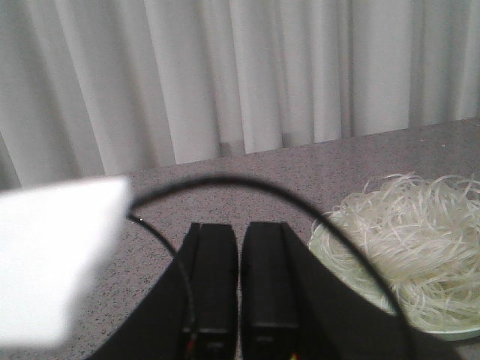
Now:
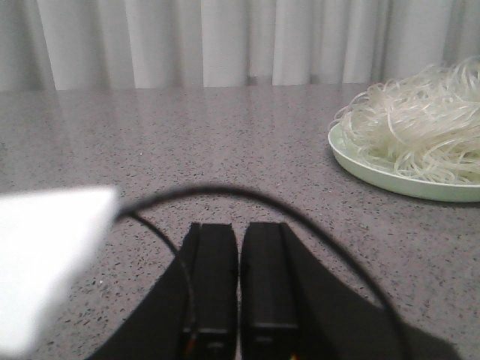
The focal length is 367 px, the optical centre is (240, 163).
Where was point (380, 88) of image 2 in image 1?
[353, 207]
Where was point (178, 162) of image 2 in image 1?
hidden
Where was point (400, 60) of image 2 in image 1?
[368, 112]
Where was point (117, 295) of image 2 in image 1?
out of view
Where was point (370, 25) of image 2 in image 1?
[334, 85]
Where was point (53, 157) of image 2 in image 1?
hidden
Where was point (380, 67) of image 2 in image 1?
[350, 119]
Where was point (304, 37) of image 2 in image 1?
[270, 104]
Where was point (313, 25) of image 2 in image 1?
[278, 91]
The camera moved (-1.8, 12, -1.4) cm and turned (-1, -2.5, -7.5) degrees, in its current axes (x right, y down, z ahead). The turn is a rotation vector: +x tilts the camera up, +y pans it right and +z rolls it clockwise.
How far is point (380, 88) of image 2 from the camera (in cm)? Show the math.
Match in image 1: (353, 207)
Lens distortion: small
With the camera's turn undone = (353, 207) rotated by (1, 2.5, 7.5) degrees = (364, 217)
Shift in y = 217 − 88 = 129 px
Pixels from centre = 217 − 163 = 54 px
Depth = (focal length × move down − pixels from centre × move ahead) ÷ shift = (367 × 12 − 54 × (-1.4)) ÷ 129 = (4404 − (-75.6)) ÷ 129 = 4479.6 ÷ 129 = 34.7 cm
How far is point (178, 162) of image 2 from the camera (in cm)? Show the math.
Match in image 1: hidden, so can't triangulate
Depth ≈ 38.6 cm
